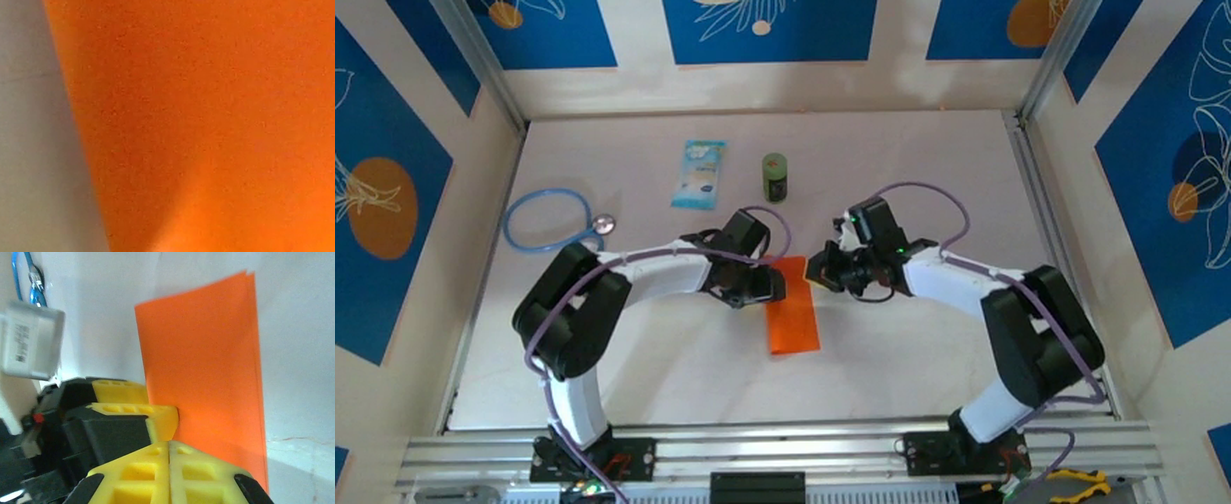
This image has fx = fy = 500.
[INFO] distance from camera to the paper seen at [275, 50]: 0.09 m
[INFO] d(the point at [57, 200], the paper seen at [275, 50]): 0.05 m
[INFO] the point at [140, 201] z distance from camera: 0.09 m
[INFO] depth at the point at [225, 25]: 0.09 m
[INFO] nearer of the point at [247, 249] and the point at [25, 129]: the point at [25, 129]
[INFO] the point at [206, 44] z distance from camera: 0.09 m
